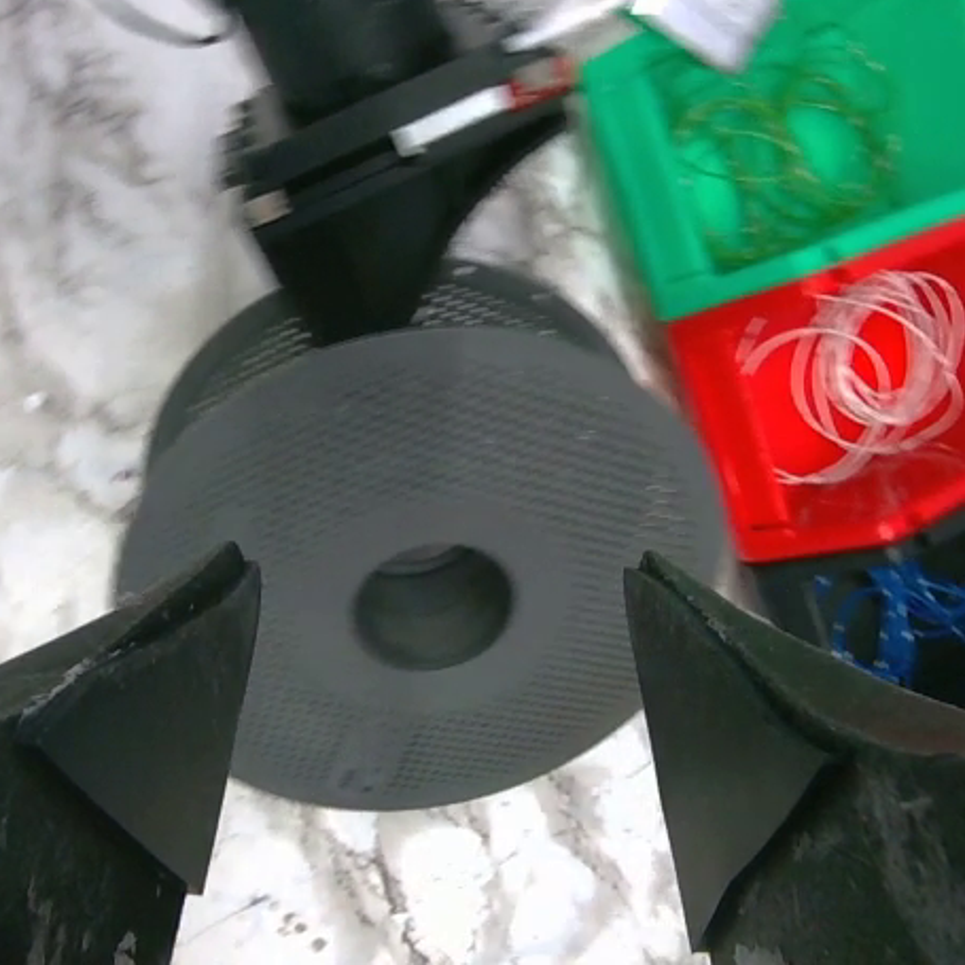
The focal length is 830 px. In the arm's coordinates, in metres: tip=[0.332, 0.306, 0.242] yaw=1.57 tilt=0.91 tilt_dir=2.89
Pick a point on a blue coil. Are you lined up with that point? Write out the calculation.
Blue coil: at (923, 605)
Going straight down, the gripper lands at: (349, 531)
Offset right in the picture ≈ 0.327 m
Offset up in the picture ≈ -0.060 m
Picture right, in the arm's axes = (cos(yaw), sin(yaw)) = (cos(1.57), sin(1.57)) = (0.001, 1.000)
Picture up, in the arm's axes = (-sin(yaw), cos(yaw)) = (-1.000, 0.001)
Move = offset right · picture right + offset up · picture up = 0.327 · (0.001, 1.000) + (-0.060) · (-1.000, 0.001) = (0.060, 0.327) m
Target = tip + move = (0.332, 0.306) + (0.060, 0.327) = (0.392, 0.633) m
Distance to move = √(0.060² + 0.327²) = 0.332 m
Lined up (within 0.02 m)? 0.332 ≥ 0.02, so no
